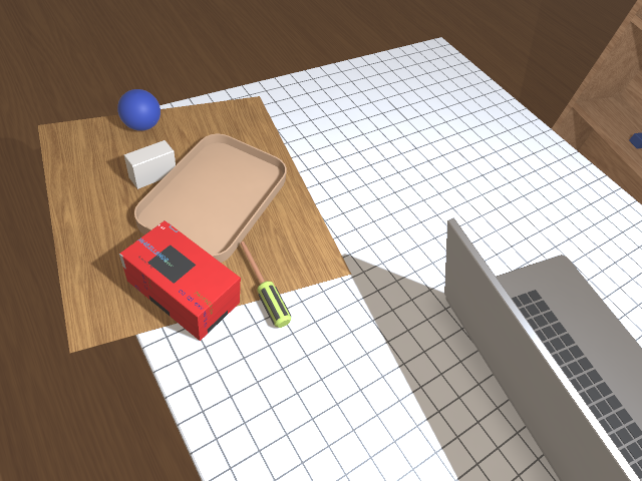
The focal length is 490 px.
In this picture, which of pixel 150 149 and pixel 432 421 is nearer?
pixel 432 421

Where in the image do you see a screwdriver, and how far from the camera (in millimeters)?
(270,296), 653 millimeters

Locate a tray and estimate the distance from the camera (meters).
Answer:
[214,193], 0.772 meters

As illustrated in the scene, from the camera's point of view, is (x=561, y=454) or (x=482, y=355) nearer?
(x=561, y=454)

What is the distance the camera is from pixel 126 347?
4.419 ft

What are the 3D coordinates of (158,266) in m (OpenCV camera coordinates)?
(-0.199, 0.031, 0.607)

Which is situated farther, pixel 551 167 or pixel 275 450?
pixel 551 167

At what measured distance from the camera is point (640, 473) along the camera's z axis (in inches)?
23.48

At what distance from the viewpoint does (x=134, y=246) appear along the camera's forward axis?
61.9 centimetres

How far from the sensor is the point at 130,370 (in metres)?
1.311

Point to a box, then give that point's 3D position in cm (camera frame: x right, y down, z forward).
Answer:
(149, 163), at (-25.5, -11.5, 73.6)

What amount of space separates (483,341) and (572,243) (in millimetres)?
317

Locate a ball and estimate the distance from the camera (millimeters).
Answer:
(138, 109), 785 millimeters

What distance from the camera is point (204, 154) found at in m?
0.819

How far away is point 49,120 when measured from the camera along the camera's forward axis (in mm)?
1812

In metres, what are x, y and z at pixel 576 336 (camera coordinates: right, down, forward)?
(0.364, 0.137, 0.703)

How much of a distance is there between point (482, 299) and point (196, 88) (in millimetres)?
1794

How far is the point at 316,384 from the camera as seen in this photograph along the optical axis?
616 mm

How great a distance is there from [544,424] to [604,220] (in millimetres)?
480

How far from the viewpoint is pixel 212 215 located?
745 millimetres

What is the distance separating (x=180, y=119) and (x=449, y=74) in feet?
1.945
